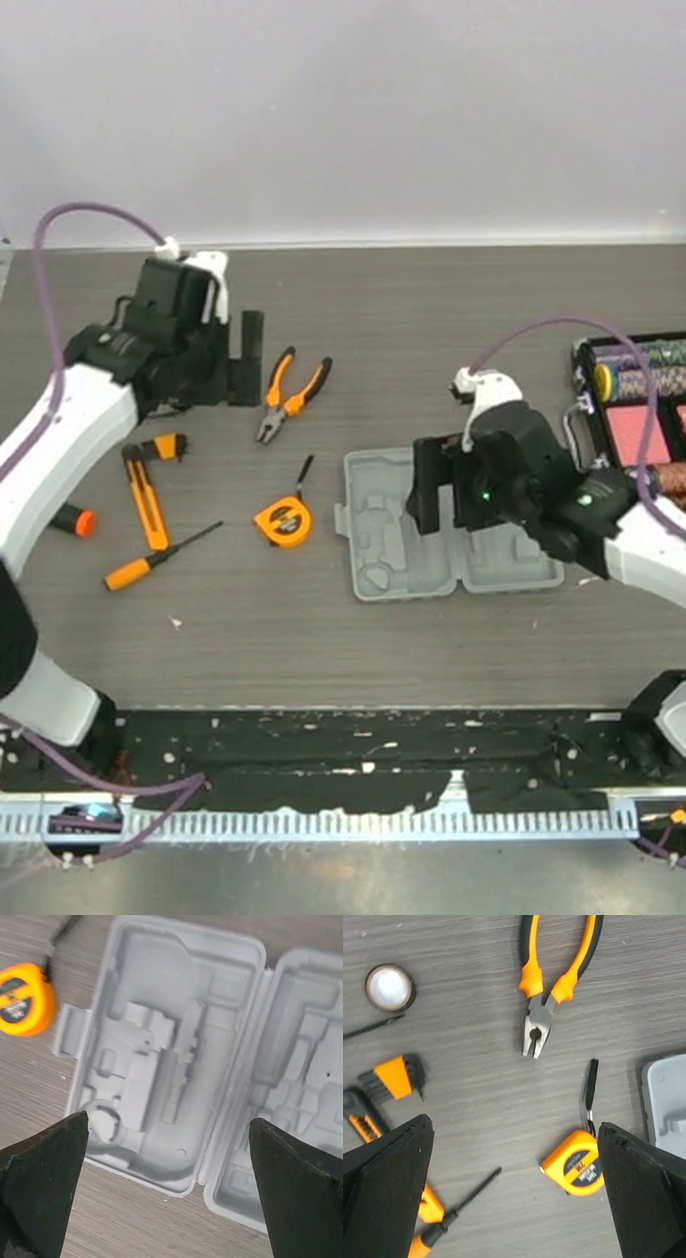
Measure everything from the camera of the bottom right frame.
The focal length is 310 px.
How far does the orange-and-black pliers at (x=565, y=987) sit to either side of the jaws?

Maybe 4.4 cm right.

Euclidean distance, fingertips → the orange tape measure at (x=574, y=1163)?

Distance is 17.6 cm.

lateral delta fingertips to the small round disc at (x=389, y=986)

Just about 11.2 cm left.

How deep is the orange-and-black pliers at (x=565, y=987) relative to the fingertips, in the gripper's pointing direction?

Still 16.6 cm.

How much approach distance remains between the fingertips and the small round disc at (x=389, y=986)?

Roughly 16.1 cm.

